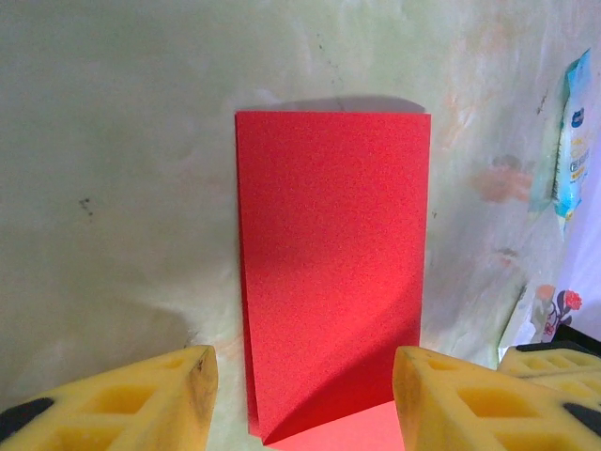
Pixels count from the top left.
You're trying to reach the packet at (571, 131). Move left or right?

right

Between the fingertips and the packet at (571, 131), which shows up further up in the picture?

the packet at (571, 131)

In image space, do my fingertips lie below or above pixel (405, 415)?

above

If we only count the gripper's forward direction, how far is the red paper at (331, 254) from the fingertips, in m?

around 0.033 metres

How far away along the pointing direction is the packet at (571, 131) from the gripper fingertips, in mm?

around 279 millimetres

